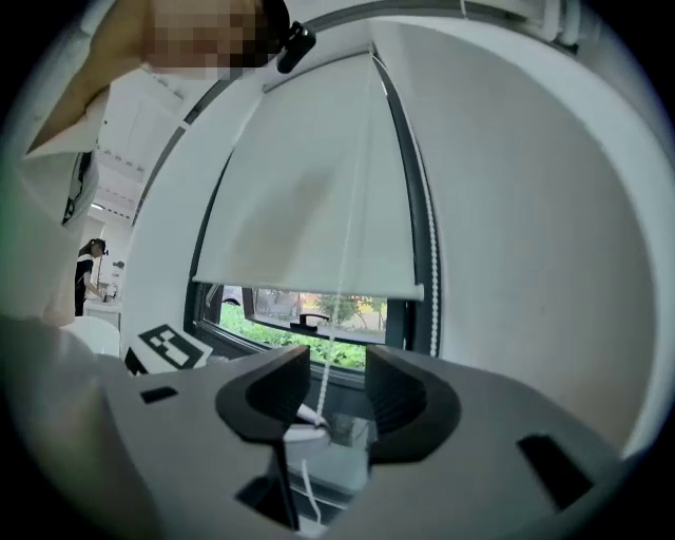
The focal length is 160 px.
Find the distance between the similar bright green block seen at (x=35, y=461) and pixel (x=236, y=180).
The camera can't see the similar bright green block from here.
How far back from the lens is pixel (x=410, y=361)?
Pixel (x=410, y=361) sits 7.4 cm from the camera.
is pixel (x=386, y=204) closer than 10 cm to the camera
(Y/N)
N
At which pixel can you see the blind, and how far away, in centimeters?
(x=315, y=190), 34.3 cm
